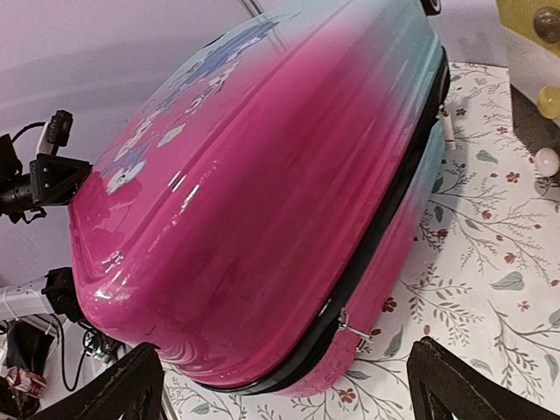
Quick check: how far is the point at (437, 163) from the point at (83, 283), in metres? 0.343 metres
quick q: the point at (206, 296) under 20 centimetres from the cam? yes
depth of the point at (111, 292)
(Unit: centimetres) 10.0 centimetres
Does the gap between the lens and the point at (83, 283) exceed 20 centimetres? no
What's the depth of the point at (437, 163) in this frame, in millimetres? 306 millimetres
